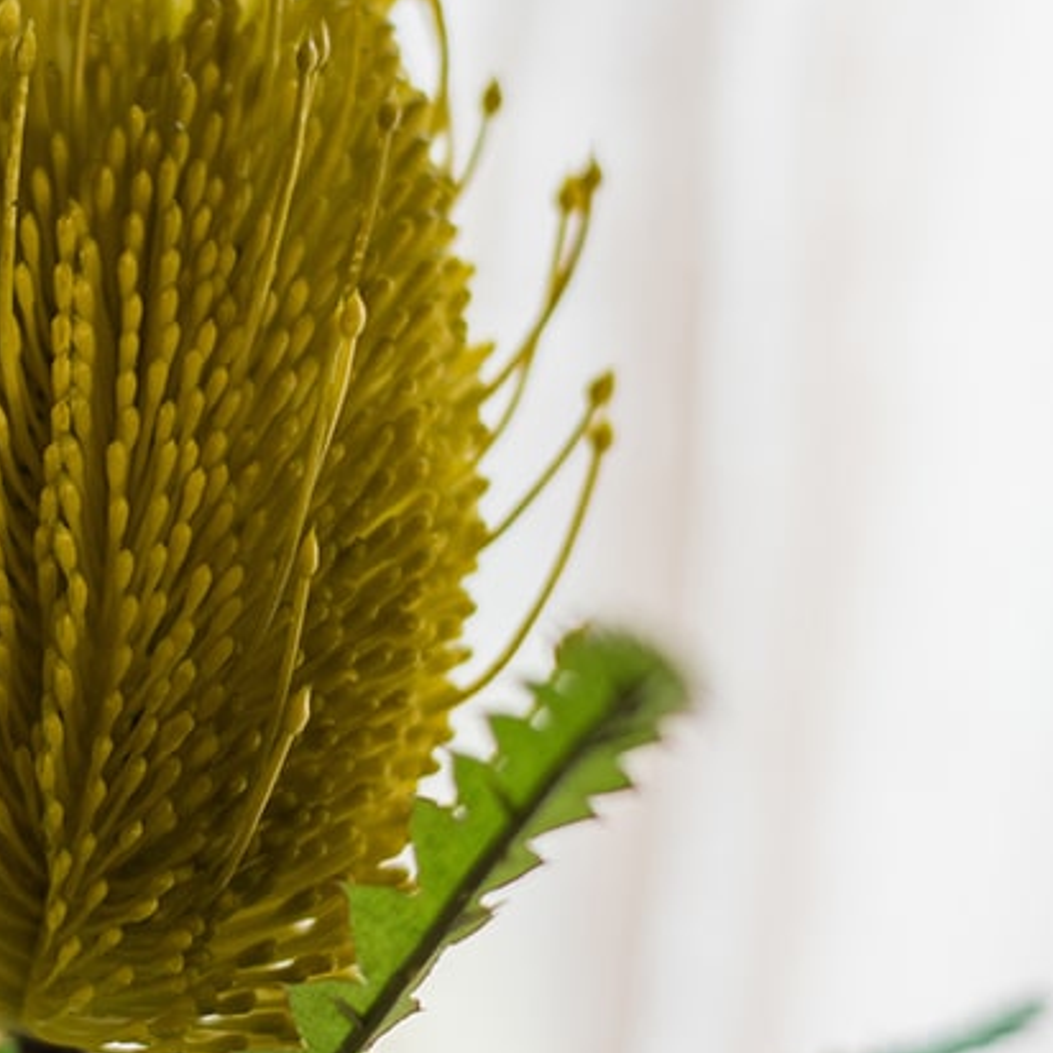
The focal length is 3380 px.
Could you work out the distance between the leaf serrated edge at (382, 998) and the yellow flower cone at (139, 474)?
About 4.6 centimeters.
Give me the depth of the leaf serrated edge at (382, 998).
26.3 centimeters, roughly.
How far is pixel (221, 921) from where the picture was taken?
The camera is 27.9 centimeters from pixel (221, 921).
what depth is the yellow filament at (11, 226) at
Approximately 27.2 centimeters.
